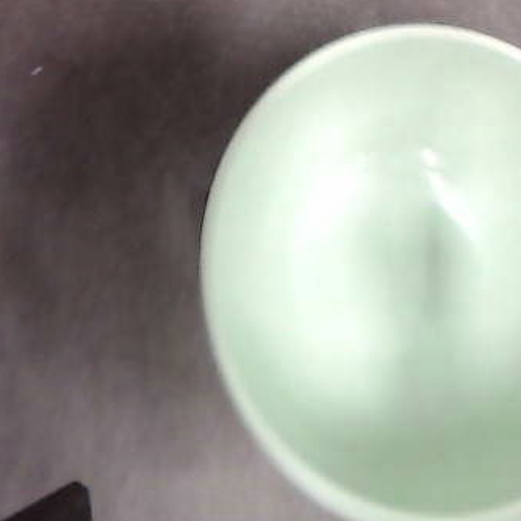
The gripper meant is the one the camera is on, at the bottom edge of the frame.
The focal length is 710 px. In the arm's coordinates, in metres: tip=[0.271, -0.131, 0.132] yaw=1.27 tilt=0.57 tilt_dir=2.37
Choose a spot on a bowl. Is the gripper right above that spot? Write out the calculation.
Bowl: at (431, 280)
Going straight down, the gripper lands at: (295, 477)
Gap right in the picture ≈ 0.058 m
Gap up in the picture ≈ 0.064 m
Picture right, in the arm's axes = (cos(yaw), sin(yaw)) = (cos(1.27), sin(1.27)) = (0.296, 0.955)
Picture up, in the arm's axes = (-sin(yaw), cos(yaw)) = (-0.955, 0.296)
Move = gap right × picture right + gap up × picture up = 0.058 × (0.296, 0.955) + 0.064 × (-0.955, 0.296) = (-0.044, 0.074) m
Goal = tip + move = (0.271, -0.131) + (-0.044, 0.074) = (0.227, -0.057) m
Distance to move = √((-0.044)² + 0.074²) = 0.086 m
Lined up (within 0.02 m)? 0.086 ≥ 0.02, so no
